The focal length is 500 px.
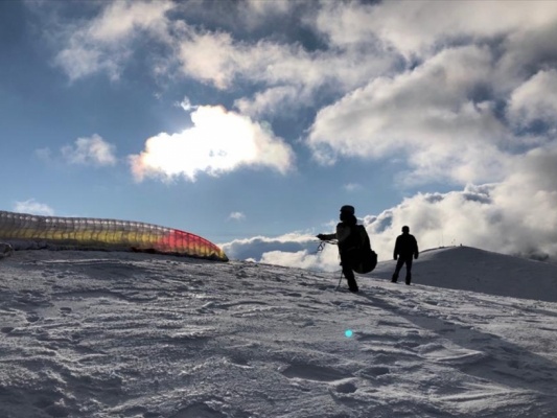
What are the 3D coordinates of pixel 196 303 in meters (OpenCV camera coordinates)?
(-1.38, 1.60, 8.47)

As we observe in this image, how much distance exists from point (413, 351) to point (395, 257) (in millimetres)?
10681

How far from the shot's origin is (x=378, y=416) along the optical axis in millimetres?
4446

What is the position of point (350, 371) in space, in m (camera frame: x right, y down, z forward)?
(0.78, 1.76, 5.44)

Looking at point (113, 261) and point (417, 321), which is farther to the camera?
point (113, 261)

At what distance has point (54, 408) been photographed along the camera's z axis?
4.16m

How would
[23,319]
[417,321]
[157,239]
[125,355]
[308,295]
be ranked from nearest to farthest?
[125,355]
[23,319]
[417,321]
[308,295]
[157,239]

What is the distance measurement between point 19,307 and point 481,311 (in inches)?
333

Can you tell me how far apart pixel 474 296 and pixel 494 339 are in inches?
272

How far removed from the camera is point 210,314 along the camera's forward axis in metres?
7.66

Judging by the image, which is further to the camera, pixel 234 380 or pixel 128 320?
pixel 128 320

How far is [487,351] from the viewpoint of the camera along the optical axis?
6.69m

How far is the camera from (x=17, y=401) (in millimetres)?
4190

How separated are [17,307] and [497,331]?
732 centimetres

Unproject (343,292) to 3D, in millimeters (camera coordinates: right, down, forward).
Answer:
(1507, 1937, 11733)

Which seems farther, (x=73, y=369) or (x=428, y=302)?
(x=428, y=302)

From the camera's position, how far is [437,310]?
32.3ft

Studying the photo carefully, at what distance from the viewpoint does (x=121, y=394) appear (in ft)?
14.7

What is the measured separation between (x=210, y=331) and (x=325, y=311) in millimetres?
2845

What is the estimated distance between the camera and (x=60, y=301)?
7.90m

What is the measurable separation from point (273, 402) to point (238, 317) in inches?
122

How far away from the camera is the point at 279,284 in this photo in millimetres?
11821

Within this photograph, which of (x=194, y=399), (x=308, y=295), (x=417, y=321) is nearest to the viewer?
(x=194, y=399)
